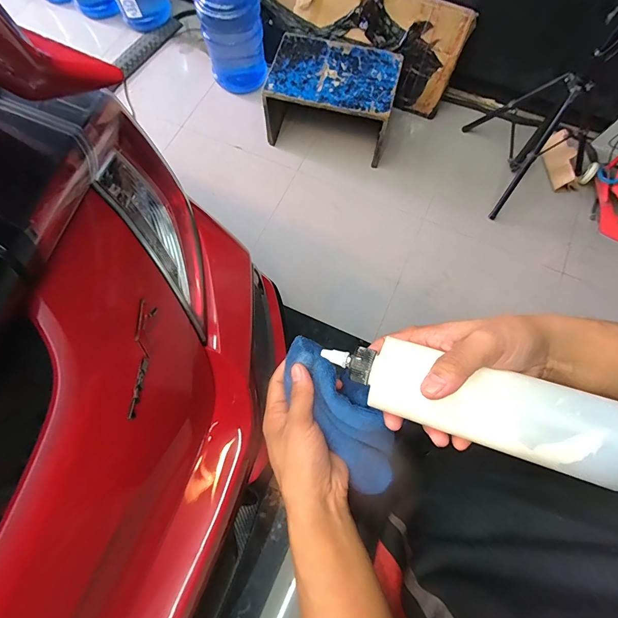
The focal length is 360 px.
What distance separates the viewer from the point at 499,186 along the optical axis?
5.188ft

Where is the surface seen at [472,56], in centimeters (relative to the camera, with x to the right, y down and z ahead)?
(70.1, -107.8, 154.0)

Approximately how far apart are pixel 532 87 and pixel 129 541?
6.715 ft

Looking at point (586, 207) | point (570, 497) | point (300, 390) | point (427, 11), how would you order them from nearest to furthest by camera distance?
1. point (570, 497)
2. point (300, 390)
3. point (427, 11)
4. point (586, 207)

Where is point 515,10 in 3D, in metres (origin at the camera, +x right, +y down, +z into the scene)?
(0.763, -1.105, 1.331)

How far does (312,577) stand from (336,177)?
152.4 centimetres

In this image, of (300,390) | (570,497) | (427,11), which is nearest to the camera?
(570,497)

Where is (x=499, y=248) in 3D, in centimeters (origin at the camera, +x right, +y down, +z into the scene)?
(80.4, -25.3, 151.5)

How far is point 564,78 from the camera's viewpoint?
121.5cm

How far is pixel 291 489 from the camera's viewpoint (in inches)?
12.17

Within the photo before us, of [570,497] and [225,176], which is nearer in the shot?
[570,497]

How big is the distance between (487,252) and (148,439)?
1.452m

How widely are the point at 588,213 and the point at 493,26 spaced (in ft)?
2.769

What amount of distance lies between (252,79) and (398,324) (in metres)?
1.330

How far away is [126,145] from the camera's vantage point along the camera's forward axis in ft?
1.682

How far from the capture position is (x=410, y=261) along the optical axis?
58.07 inches

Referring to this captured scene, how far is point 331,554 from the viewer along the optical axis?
0.977 feet

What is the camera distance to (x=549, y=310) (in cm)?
144.1

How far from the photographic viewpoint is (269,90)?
54.01 inches

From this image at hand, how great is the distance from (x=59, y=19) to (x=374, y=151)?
1740 millimetres

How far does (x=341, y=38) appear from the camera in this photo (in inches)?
60.98

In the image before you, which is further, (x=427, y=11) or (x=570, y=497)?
(x=427, y=11)

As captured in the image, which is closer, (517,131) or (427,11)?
(427,11)
